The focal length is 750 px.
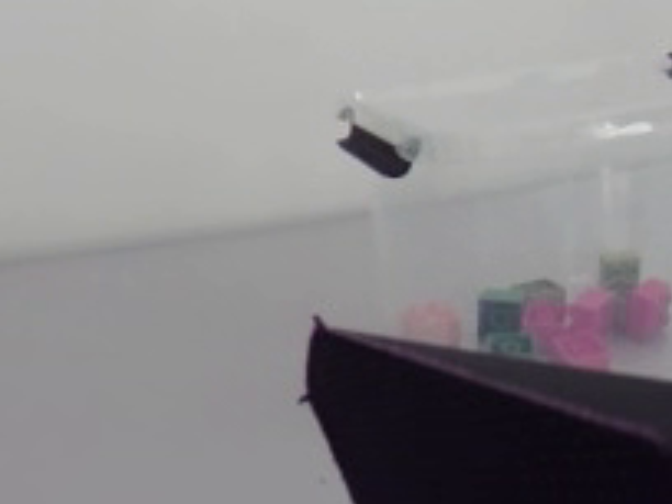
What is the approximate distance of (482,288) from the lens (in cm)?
39.2

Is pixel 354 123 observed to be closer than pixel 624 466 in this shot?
No

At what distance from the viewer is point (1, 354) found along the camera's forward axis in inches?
21.38

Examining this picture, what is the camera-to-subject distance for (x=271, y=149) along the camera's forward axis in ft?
2.623

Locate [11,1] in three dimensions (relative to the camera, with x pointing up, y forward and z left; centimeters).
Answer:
(25.6, 67.5, 32.2)

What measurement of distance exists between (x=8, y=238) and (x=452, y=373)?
76.2 centimetres

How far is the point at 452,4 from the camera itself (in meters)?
0.809

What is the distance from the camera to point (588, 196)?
38.2 centimetres

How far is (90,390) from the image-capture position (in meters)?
0.494

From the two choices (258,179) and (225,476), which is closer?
(225,476)

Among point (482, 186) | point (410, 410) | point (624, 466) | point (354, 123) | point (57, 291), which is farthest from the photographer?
point (57, 291)

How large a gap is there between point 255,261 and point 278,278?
5.5 centimetres

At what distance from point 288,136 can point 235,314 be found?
25.9cm

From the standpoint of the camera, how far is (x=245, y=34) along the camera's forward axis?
2.472 ft

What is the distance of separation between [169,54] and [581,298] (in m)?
0.505

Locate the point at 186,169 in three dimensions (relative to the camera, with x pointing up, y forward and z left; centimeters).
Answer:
(8.8, 78.0, 15.9)

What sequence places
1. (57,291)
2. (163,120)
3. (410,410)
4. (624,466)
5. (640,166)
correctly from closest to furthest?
(624,466) → (410,410) → (640,166) → (57,291) → (163,120)

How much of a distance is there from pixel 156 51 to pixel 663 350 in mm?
559

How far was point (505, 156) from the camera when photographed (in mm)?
350

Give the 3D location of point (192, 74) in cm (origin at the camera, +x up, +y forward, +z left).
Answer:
(18.5, 75.1, 14.6)

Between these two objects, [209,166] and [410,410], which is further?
[209,166]

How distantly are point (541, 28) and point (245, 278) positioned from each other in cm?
46.7

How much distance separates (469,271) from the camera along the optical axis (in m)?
0.385
